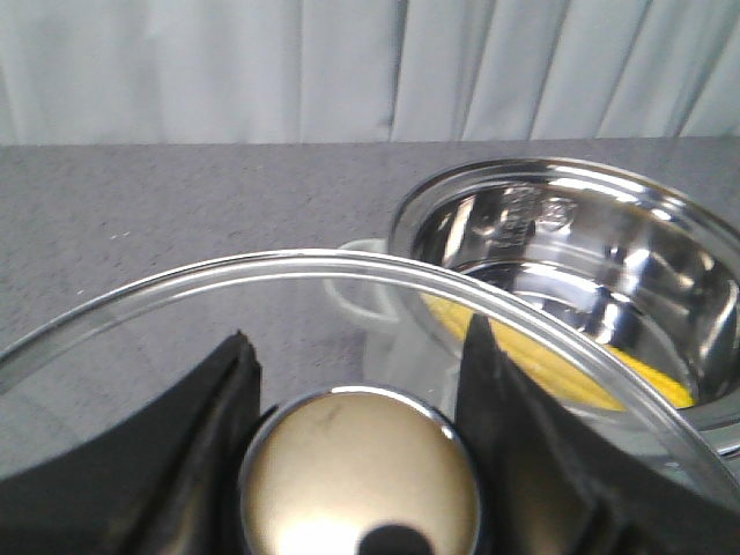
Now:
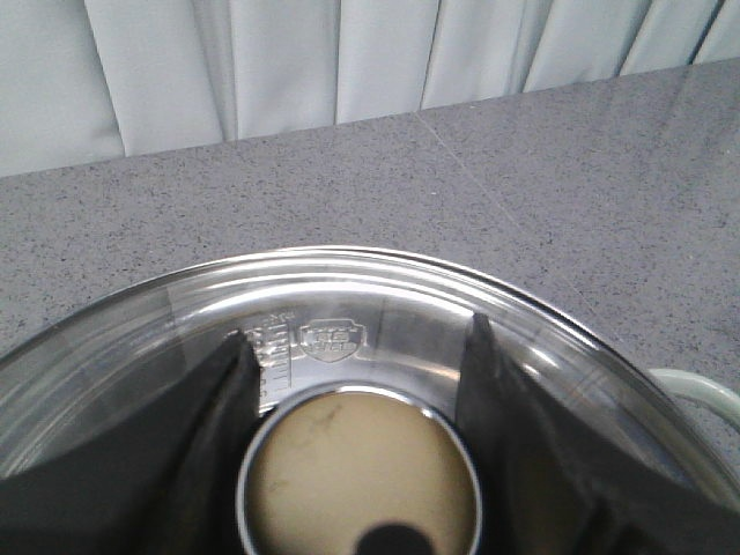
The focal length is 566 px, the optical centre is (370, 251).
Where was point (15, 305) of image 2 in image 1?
[339, 208]
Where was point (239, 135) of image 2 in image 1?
[463, 139]
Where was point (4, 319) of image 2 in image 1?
[334, 214]
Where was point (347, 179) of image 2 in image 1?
hidden
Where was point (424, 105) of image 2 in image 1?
[598, 135]
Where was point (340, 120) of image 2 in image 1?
[533, 138]
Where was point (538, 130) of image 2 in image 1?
[689, 161]
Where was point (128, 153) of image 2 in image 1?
[393, 140]
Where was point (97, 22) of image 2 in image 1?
[405, 53]
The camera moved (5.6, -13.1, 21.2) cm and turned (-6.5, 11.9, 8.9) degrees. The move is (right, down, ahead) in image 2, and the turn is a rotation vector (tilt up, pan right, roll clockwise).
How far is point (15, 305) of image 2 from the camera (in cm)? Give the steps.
Match in image 1: (339, 208)
Lens distortion: small
With the camera's turn undone = (339, 208) rotated by (6.5, -11.9, -8.9) degrees = (205, 155)
Shift in x = 205 - 15 = 190 px
Pixels from centre = 205 - 370 = -165 px
Depth = (focal length * move right - pixels from centre * move ahead) / shift = (566 * 5.6 - (-165) * 21.2) / 190 = (3169.6 - (-3498)) / 190 = 6667.6 / 190 = 35.1 cm
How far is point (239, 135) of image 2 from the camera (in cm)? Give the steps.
Match in image 1: (463, 139)
Lens distortion: small
With the camera's turn undone = (463, 139) rotated by (6.5, -11.9, -8.9) degrees = (322, 68)
Shift in x = 322 - 239 = 83 px
Pixels from centre = 322 - 370 = -48 px
Depth = (focal length * move right - pixels from centre * move ahead) / shift = (566 * 5.6 - (-48) * 21.2) / 83 = (3169.6 - (-1017.6)) / 83 = 4187.2 / 83 = 50.4 cm
